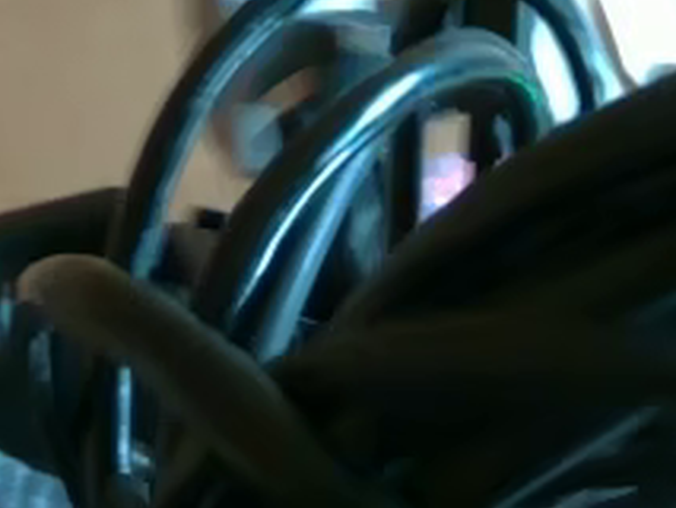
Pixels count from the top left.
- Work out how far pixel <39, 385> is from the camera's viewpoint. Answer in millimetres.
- 166 mm
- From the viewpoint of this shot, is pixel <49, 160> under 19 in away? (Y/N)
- N
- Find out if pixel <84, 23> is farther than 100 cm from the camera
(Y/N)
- N
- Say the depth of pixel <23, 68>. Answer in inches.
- 30.1 in
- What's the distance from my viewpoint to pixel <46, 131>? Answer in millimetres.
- 789 mm
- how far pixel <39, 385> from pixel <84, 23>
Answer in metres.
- 0.632 m
